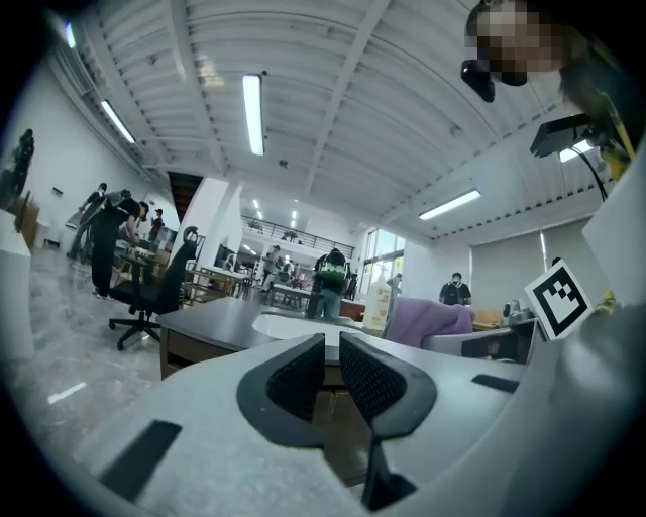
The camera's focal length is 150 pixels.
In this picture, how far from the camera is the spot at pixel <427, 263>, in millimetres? Somewhere near 4119 mm.
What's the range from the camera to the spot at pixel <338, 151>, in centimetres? It's 207.0 cm away.
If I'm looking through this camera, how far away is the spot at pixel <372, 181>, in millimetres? Approximately 2542 mm.
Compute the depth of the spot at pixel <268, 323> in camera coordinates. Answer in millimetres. Roughly 478 mm.
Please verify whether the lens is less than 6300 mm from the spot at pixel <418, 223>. yes
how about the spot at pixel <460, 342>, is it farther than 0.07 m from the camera yes
